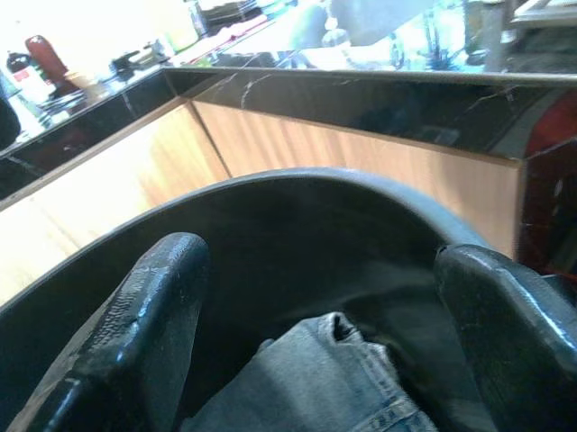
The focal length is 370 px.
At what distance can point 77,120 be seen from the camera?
0.967 m

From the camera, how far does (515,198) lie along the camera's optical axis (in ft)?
1.409

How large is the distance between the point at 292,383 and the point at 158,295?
0.686 feet

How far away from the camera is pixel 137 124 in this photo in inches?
41.35

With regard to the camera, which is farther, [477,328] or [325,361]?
[325,361]

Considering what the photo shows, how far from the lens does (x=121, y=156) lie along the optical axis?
104.5 centimetres

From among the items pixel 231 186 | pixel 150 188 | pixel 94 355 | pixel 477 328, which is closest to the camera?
pixel 94 355

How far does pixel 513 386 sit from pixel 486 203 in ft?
1.490

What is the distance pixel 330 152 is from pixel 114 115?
663mm

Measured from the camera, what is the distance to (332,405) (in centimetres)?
23.3

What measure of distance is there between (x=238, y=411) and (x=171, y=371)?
21.4 centimetres

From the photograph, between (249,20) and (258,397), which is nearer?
(258,397)

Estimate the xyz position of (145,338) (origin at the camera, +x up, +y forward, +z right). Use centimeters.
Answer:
(-2.1, 6.2, -2.5)

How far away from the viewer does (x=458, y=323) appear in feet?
0.303

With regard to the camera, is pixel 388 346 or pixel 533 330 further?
pixel 388 346

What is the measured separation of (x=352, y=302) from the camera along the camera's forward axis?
0.843 ft

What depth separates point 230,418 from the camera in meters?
0.257

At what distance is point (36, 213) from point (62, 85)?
1.776ft

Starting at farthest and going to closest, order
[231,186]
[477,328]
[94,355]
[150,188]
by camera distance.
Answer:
1. [150,188]
2. [231,186]
3. [477,328]
4. [94,355]

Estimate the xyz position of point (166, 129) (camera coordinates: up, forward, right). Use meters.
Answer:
(0.257, 1.095, -0.375)

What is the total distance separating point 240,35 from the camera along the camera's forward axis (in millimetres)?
1034

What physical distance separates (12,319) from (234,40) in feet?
3.164

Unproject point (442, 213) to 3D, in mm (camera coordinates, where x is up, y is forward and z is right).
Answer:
(1, 147, 60)
